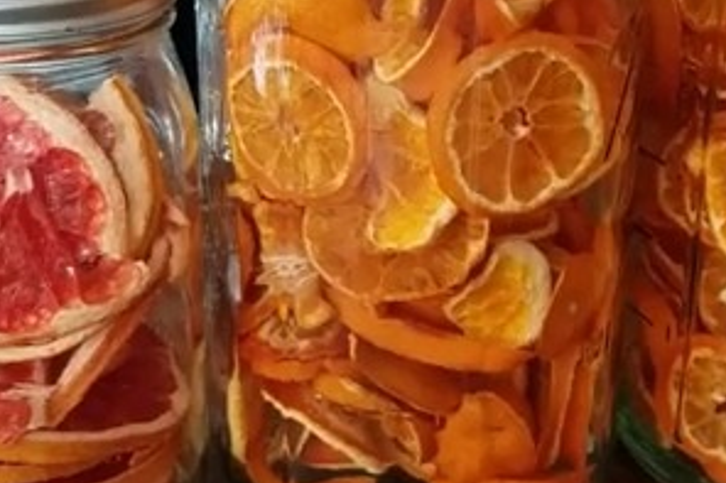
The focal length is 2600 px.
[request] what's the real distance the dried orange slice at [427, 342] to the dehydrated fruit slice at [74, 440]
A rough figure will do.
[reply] Around 91 millimeters.
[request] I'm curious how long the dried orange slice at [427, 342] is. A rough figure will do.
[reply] I'd put the dried orange slice at [427, 342] at 48 millimeters.
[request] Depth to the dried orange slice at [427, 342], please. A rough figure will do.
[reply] It's 653 millimeters away.
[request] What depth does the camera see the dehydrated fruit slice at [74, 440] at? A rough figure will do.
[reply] Roughly 644 millimeters from the viewpoint.
